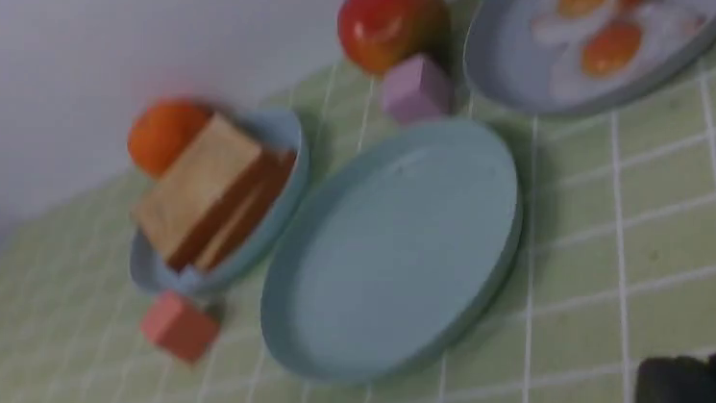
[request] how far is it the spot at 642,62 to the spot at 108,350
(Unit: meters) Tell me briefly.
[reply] Roughly 0.453 m in a straight line.
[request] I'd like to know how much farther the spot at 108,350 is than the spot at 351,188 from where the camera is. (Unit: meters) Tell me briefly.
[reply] 0.105 m.
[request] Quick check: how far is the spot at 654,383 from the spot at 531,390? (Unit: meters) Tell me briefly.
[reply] Around 0.310 m.
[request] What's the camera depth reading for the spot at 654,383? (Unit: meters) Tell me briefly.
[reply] I'd estimate 0.101 m.
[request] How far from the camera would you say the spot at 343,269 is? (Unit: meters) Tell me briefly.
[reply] The camera is 0.543 m from the spot at 343,269.
